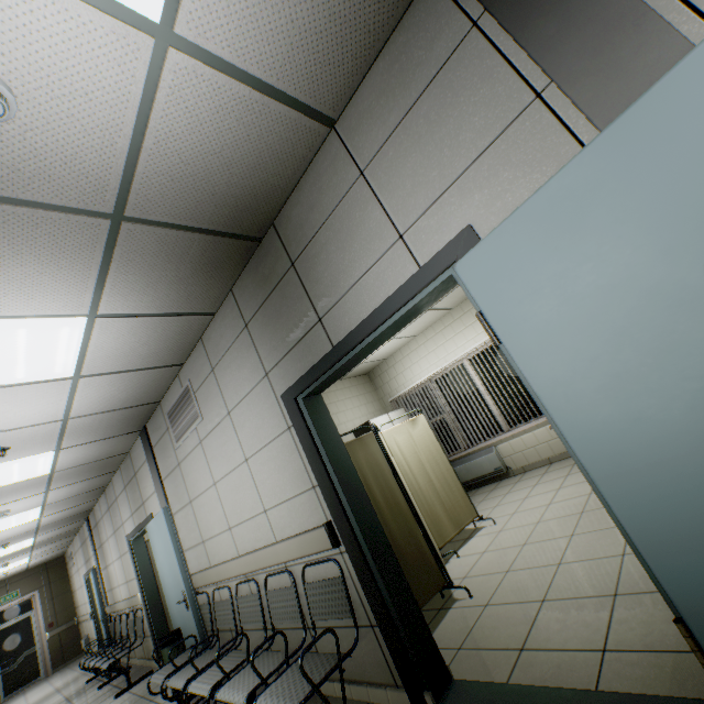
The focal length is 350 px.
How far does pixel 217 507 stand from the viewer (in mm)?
3836

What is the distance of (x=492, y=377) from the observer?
271 inches

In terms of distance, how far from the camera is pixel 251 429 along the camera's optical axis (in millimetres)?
3197

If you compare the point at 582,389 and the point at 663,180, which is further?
the point at 582,389

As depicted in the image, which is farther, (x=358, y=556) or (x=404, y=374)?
(x=404, y=374)

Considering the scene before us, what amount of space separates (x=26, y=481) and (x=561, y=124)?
23.1 feet

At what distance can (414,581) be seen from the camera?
3104 millimetres

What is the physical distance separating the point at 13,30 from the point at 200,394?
3.07 metres

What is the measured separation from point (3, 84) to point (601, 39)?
2221 mm

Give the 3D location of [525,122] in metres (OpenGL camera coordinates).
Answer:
(0.73, 0.96, -1.48)

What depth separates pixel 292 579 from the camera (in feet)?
9.82

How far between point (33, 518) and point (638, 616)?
30.5 ft

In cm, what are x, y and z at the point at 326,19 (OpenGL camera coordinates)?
(-12, 155, -164)

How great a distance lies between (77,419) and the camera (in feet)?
13.2

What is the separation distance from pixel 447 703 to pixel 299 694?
2.83ft

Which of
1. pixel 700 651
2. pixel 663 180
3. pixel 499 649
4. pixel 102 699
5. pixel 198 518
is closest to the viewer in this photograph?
pixel 663 180

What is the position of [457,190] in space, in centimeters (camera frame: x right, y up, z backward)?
(51, 78, -170)

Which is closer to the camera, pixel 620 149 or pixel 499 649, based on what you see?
pixel 620 149

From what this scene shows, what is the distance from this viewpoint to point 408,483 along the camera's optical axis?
446 centimetres

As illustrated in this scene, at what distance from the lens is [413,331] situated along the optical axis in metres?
7.20

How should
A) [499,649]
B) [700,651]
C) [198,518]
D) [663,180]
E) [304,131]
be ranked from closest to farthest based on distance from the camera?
[663,180], [700,651], [304,131], [499,649], [198,518]

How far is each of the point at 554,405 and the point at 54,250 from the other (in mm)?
2751

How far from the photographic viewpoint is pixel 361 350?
7.35ft
